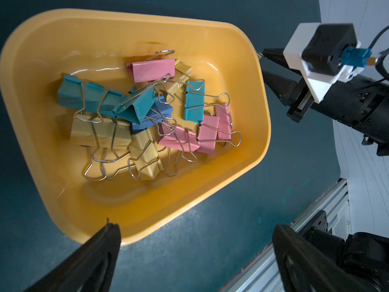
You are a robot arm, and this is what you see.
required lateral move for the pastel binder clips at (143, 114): left
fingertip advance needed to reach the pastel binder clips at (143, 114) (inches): 3.6
